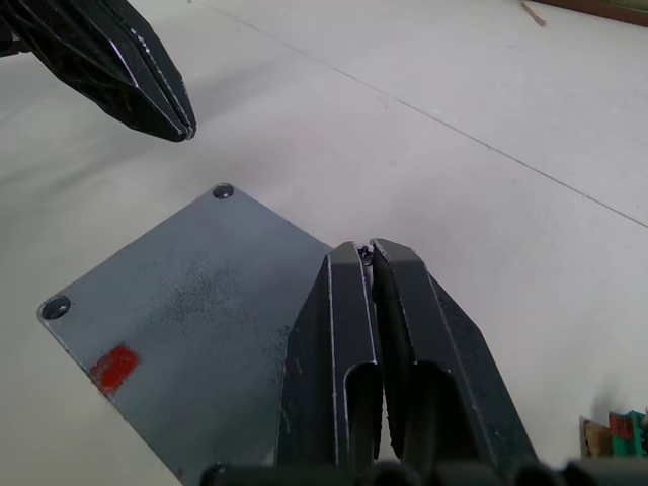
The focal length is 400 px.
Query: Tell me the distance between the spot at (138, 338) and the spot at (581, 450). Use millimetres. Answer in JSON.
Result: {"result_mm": 144}
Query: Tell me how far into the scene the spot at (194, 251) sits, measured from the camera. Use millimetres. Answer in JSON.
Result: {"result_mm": 120}
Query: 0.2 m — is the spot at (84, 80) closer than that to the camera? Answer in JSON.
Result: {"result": true}
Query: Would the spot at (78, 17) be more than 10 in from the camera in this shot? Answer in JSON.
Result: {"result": false}
